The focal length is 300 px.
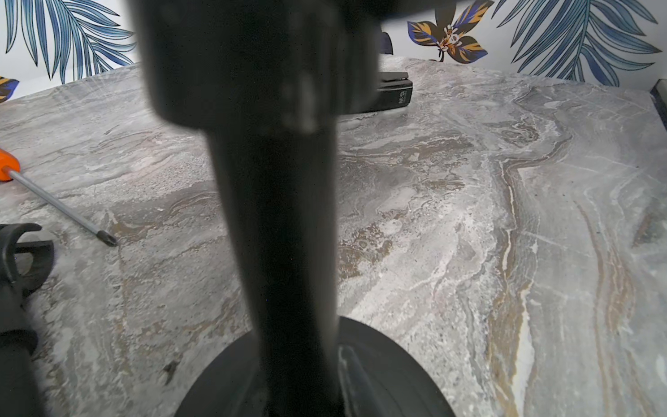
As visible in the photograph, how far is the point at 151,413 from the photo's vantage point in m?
0.124

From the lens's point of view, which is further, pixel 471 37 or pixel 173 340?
pixel 471 37

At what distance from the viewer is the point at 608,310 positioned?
171mm

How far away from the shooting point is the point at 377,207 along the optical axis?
0.225 m

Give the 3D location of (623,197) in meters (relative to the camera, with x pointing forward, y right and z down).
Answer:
(0.239, 0.212, -0.008)

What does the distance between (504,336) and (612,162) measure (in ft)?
0.701

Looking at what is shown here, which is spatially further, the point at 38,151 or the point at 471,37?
the point at 471,37

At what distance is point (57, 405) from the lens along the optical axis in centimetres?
12.3

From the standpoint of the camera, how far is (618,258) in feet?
0.642

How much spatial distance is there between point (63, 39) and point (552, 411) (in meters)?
0.635

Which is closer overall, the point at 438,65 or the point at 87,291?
the point at 87,291

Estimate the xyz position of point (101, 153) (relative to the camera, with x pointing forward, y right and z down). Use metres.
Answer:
(0.270, -0.222, -0.049)

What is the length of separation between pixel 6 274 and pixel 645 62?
25.76 inches

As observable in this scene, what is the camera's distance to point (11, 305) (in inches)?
5.10

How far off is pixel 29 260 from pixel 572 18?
63.4 centimetres

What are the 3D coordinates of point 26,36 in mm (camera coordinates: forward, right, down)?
(368, -419, -220)

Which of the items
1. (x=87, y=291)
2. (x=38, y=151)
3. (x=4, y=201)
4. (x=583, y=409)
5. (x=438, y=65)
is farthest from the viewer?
(x=438, y=65)

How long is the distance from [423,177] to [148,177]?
0.757 ft

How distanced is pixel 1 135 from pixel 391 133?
0.414 meters

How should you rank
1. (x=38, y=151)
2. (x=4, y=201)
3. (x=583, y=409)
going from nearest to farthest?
(x=583, y=409) < (x=4, y=201) < (x=38, y=151)

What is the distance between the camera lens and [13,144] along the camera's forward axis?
0.277m

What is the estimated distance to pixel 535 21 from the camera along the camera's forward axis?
44.7 centimetres

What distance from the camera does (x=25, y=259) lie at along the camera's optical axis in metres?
0.175
